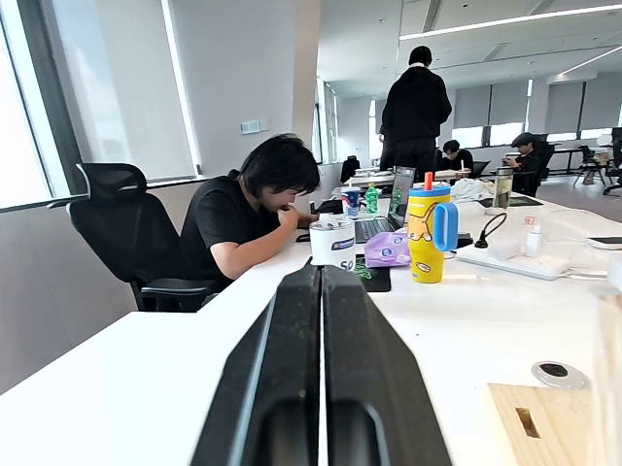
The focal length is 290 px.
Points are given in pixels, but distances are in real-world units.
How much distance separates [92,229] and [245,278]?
26.36 inches

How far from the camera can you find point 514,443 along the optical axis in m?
0.284

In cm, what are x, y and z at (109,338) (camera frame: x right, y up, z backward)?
(-37.1, -15.0, -52.7)

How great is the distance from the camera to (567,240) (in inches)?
32.28

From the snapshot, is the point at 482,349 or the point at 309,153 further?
the point at 309,153

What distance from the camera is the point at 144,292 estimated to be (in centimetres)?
93.3

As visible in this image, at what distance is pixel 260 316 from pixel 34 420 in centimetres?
47.4

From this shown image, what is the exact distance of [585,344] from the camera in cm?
41.2

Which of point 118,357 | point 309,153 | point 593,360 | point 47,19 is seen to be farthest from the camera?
point 47,19

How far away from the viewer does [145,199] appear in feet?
4.073

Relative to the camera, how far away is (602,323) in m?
0.452

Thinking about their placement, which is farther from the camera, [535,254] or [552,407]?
[535,254]

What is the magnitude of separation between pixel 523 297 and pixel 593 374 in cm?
21.7

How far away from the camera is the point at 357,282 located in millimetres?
78

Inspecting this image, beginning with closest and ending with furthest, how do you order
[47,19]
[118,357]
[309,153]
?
[118,357]
[309,153]
[47,19]

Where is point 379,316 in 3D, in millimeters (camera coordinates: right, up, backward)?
(14, -14, -68)

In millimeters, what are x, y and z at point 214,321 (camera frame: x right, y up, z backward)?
(-196, -129, -561)

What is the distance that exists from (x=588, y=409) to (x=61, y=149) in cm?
214.8

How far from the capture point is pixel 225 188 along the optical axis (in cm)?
97.3

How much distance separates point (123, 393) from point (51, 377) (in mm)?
141

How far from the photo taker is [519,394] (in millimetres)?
339

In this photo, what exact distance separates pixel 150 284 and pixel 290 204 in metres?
0.533

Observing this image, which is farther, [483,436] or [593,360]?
[593,360]
